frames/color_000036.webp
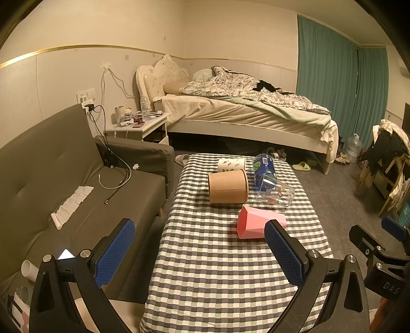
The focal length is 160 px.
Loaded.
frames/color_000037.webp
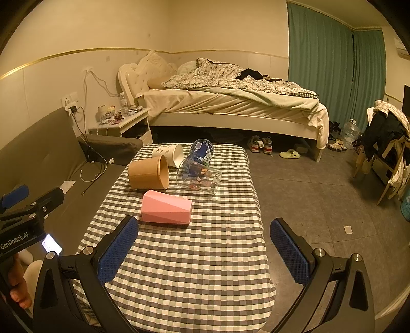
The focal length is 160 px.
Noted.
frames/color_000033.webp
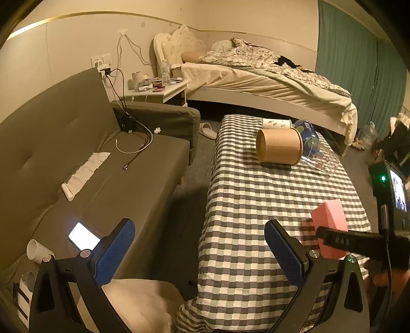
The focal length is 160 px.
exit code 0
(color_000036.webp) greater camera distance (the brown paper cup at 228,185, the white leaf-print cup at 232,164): white leaf-print cup
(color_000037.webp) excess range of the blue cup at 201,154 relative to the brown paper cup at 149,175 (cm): 7
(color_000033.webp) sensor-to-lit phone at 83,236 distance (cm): 39
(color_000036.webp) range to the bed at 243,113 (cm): 130
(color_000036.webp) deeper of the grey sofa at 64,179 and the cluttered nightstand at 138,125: cluttered nightstand
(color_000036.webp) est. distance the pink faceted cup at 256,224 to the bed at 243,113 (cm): 125
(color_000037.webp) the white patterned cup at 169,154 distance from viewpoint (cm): 44
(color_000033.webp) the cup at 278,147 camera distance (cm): 29
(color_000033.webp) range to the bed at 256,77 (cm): 110
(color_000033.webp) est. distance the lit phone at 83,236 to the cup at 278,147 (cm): 61
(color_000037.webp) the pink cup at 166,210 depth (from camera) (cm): 29
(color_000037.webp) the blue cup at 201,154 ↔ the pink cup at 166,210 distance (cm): 19
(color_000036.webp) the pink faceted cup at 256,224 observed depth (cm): 28
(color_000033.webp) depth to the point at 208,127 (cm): 141
